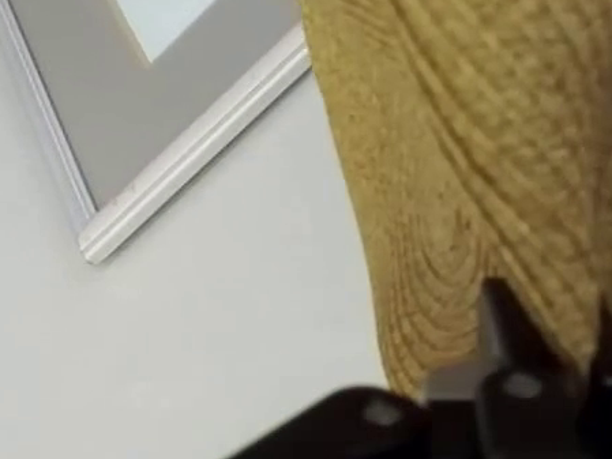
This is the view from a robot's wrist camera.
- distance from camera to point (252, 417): 69 cm
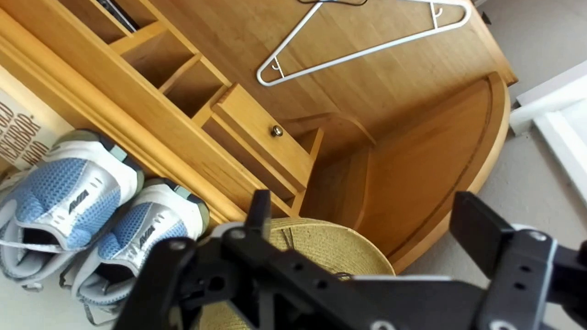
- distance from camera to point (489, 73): 63 cm
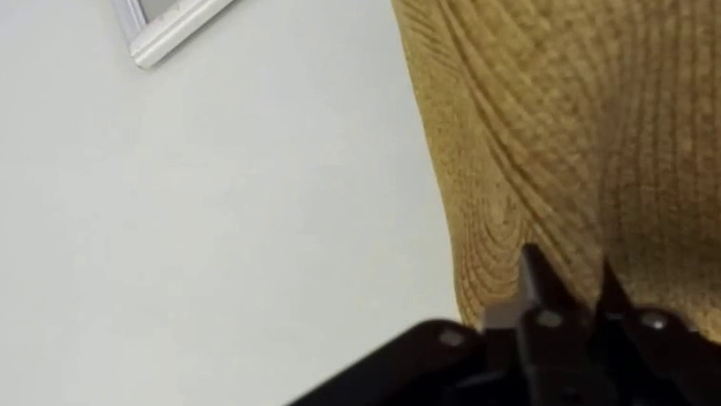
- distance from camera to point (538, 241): 15 cm
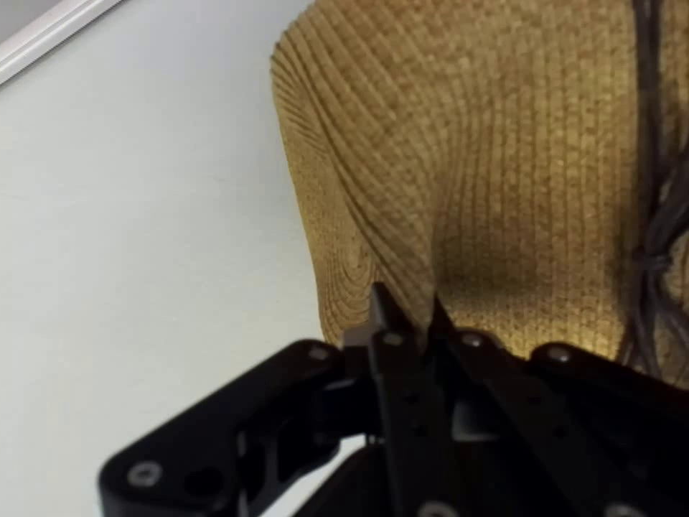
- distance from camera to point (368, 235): 16 cm
